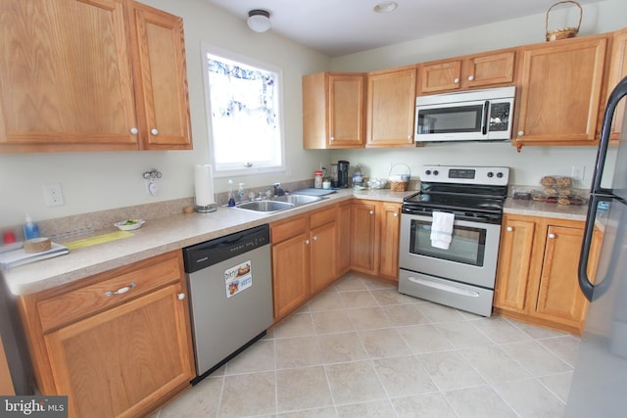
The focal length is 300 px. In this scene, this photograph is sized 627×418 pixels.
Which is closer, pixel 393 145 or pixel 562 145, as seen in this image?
pixel 562 145

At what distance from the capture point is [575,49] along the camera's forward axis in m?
2.10

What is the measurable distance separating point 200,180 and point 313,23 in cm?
172

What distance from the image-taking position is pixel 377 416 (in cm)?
154

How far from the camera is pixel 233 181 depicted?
2.57 m

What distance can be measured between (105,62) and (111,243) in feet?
2.94

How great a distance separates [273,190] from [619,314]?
2477mm

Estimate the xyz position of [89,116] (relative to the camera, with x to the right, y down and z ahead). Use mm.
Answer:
(-1077, -448, 1427)

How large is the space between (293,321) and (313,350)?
396 mm

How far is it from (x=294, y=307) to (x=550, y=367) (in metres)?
1.74

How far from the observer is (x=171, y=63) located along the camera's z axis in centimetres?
174

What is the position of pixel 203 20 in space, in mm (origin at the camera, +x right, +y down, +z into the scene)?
(-811, -1392, 2184)

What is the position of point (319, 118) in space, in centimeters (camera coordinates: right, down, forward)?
(7, -95, 314)

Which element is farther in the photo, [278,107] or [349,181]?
[349,181]

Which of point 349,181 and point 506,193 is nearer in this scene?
point 506,193

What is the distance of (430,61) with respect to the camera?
2.87 meters

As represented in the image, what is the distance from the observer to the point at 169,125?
5.79ft

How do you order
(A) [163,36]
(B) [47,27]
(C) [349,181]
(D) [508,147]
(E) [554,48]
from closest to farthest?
(B) [47,27], (A) [163,36], (E) [554,48], (D) [508,147], (C) [349,181]

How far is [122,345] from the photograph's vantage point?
1369 millimetres

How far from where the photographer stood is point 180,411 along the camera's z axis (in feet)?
5.17

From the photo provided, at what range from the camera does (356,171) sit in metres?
3.61

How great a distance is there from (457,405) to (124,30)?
8.63ft

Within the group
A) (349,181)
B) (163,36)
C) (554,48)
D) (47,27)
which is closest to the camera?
(47,27)
